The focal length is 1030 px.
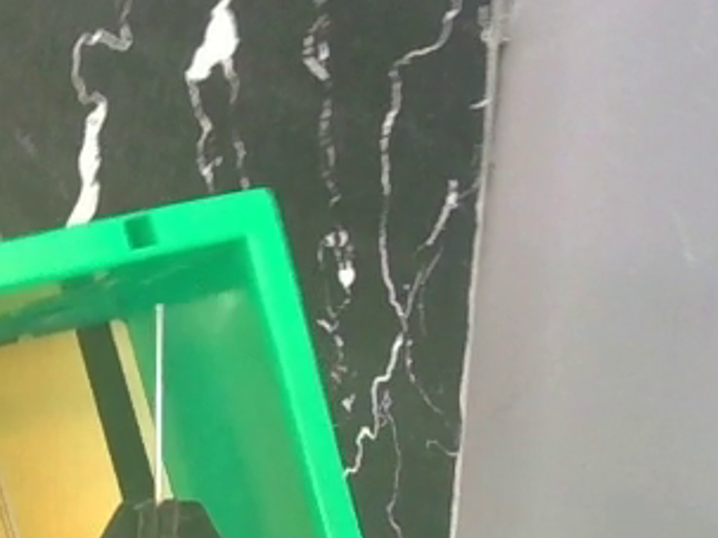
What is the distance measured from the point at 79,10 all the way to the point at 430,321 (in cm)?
15.4

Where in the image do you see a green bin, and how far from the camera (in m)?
(280, 406), 0.233 m

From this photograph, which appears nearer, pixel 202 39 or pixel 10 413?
pixel 10 413

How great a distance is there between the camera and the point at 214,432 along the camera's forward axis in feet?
0.861

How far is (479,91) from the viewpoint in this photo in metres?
0.396

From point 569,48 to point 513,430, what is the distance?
0.146m

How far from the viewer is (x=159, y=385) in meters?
0.284

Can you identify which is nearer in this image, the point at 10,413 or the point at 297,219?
the point at 10,413

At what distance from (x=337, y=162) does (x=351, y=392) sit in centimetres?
7.7

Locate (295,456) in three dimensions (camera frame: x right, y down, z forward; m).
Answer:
(-0.015, 0.042, 0.232)

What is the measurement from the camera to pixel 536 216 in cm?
39.7

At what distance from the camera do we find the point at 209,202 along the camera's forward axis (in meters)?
0.227

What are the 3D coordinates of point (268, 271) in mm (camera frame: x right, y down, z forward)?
(-21, 1, 231)

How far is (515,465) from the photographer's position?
369mm

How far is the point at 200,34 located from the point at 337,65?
0.052 m

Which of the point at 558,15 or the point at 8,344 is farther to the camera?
the point at 558,15

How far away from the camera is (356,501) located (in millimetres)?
331

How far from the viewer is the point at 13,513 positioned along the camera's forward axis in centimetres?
24.6
